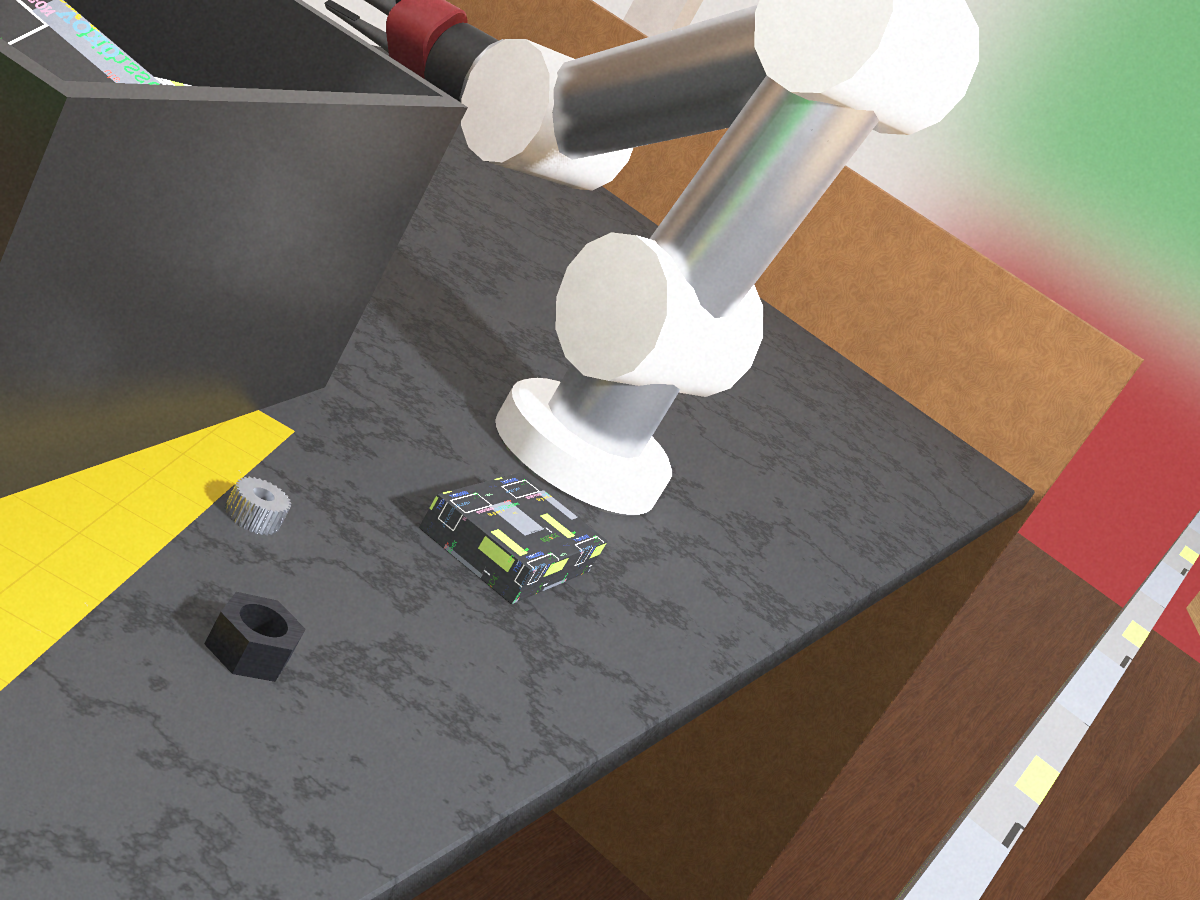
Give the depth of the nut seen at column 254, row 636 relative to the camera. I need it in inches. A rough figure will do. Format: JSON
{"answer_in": 27}

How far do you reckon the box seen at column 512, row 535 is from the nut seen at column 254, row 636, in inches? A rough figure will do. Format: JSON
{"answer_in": 10}

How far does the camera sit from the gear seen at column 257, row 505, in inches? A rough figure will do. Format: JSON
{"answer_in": 32}

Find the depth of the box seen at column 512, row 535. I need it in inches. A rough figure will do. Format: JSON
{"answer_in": 36}

